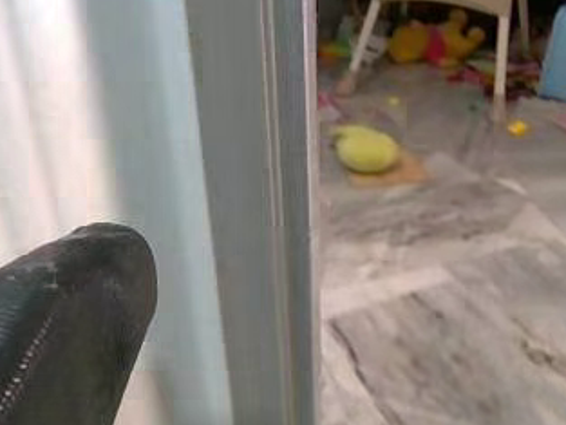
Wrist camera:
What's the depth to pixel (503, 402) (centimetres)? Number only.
119.3
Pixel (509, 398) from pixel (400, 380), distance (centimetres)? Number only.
18.2
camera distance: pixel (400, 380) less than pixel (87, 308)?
No
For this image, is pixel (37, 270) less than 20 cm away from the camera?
Yes
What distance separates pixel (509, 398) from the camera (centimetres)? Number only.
120.1
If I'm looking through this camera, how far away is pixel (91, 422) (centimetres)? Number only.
8.2
